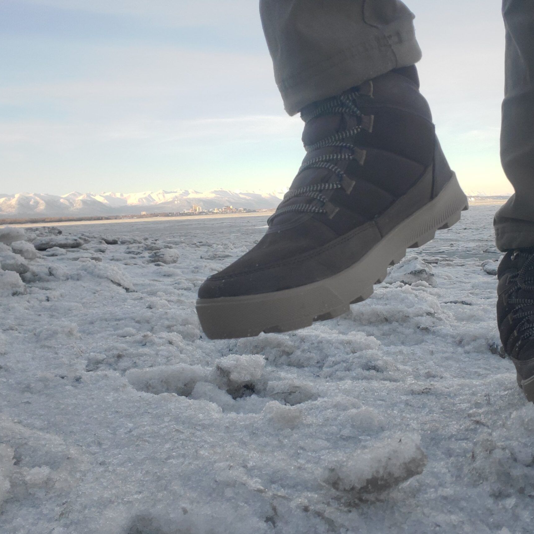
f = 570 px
Does the rolled pant cuff at (349, 70) lie beyond 14 inches of the camera?
[A] Yes [B] No
Answer:
A
Depth to the black winter boot at (341, 213), please.
[A] 15.6 inches [B] 22.5 inches [C] 10.9 inches
Answer:
B
In this picture, how far from the camera is the boot's lace at (326, 159)?
[A] 23.3 inches [B] 40.0 inches
Answer:
A
Camera-to-lugged outsole at (335, 285) range?
[A] 11.7 inches [B] 21.2 inches [C] 38.6 inches [D] 70.2 inches
Answer:
B
What's the distance to the boot's tongue at (315, 173) from the camera position?
[A] 23.4 inches [B] 11.3 inches
Answer:
A
